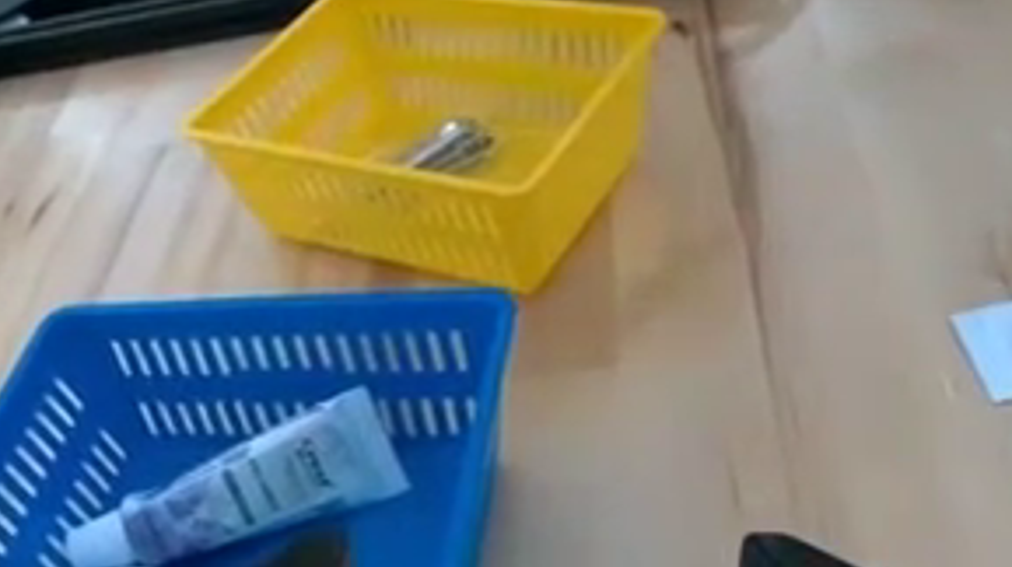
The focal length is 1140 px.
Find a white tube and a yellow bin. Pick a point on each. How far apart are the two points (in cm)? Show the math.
White tube: at (313, 467), depth ≈ 33.7 cm
Yellow bin: at (397, 57), depth ≈ 47.5 cm
Gap in the image plane ≈ 16.4 cm
Depth gap = 47.5 - 33.7 = 13.8 cm
Straight-line distance = √(gap in the image plane² + depth gap²) = √(16.4² + 13.8²) = 21.4 cm
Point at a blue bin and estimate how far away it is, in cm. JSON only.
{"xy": [148, 383], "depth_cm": 36.7}
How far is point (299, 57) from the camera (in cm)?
45.7
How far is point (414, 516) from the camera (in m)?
0.340
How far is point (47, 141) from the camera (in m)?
0.558
